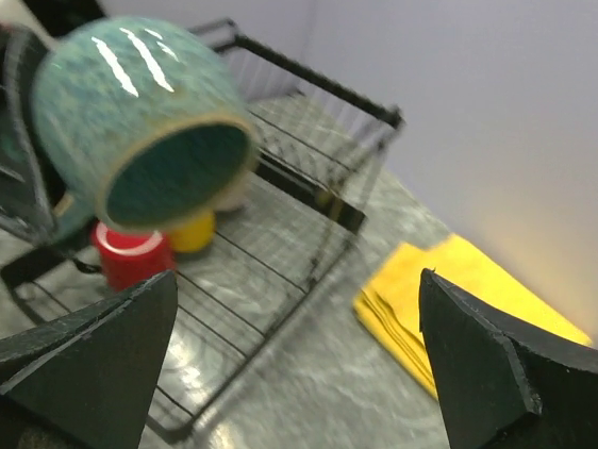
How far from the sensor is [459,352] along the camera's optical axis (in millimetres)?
105

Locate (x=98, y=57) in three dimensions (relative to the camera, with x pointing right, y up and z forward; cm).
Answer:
(-8.8, 7.3, 18.6)

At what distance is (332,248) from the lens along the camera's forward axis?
0.687 m

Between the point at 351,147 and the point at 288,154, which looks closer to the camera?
the point at 288,154

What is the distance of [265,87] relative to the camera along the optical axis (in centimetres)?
99.3

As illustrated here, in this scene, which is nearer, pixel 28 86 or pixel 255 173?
pixel 28 86

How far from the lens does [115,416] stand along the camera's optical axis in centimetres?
10.5

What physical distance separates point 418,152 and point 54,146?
68.8cm

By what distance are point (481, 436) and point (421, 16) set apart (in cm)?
74.3

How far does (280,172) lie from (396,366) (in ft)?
1.182

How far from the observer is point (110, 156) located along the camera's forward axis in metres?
0.184

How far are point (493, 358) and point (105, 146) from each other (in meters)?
0.171

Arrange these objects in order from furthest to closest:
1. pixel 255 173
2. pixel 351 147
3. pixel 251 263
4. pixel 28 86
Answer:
pixel 351 147
pixel 255 173
pixel 251 263
pixel 28 86

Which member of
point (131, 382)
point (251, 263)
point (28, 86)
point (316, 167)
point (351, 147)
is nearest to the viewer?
point (131, 382)

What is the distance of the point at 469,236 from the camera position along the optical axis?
2.425ft

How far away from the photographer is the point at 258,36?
35.13 inches

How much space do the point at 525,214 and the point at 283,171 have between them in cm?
39.3

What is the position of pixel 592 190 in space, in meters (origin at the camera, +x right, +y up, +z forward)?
(0.396, 0.045, 0.550)

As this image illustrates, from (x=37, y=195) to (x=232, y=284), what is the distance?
0.405 meters

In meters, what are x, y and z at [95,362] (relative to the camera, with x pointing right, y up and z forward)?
(-0.047, -0.031, 0.096)

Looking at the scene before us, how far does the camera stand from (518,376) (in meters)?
0.074

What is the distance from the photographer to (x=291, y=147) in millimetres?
863

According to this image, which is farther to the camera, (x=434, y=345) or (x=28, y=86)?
(x=28, y=86)
